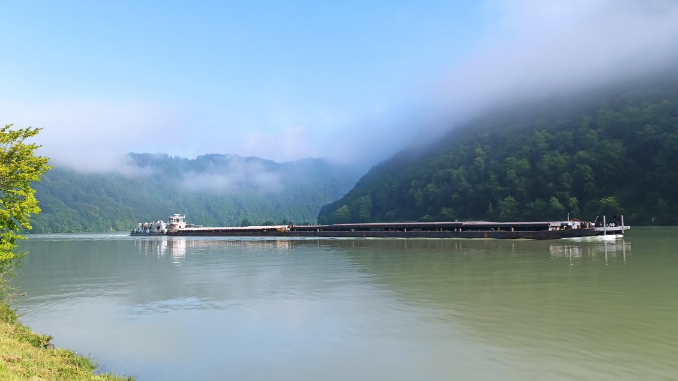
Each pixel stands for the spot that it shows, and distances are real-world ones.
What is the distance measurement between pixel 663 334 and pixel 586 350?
4.55 meters

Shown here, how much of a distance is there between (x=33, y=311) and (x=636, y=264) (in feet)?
164

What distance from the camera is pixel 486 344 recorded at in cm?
1667

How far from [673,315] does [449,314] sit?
10583mm

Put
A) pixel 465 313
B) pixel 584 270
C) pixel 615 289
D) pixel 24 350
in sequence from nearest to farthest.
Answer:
pixel 24 350
pixel 465 313
pixel 615 289
pixel 584 270

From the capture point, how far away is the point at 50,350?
15086mm

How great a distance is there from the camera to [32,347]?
48.5 ft

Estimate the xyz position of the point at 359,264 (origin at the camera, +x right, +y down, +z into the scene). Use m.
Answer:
(2.31, 8.53, 48.03)

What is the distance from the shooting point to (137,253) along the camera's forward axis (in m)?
78.1

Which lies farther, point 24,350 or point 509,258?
point 509,258

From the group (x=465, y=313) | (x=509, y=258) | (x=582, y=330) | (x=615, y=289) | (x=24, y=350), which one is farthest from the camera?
(x=509, y=258)

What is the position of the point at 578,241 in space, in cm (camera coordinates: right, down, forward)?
(4532, 964, 7919)

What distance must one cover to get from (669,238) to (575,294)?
6543 centimetres

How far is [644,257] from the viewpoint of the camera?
152 feet

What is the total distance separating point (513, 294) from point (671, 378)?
45.7ft

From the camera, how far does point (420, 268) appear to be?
42.5 meters

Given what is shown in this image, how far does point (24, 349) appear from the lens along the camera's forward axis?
13.9 m

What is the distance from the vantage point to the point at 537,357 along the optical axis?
14.9m

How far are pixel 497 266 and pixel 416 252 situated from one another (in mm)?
21515

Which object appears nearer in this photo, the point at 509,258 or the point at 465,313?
the point at 465,313

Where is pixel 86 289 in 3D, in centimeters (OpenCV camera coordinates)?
(-2063, 807, 3416)

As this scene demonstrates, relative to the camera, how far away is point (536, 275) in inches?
1391

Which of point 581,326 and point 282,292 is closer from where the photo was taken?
point 581,326
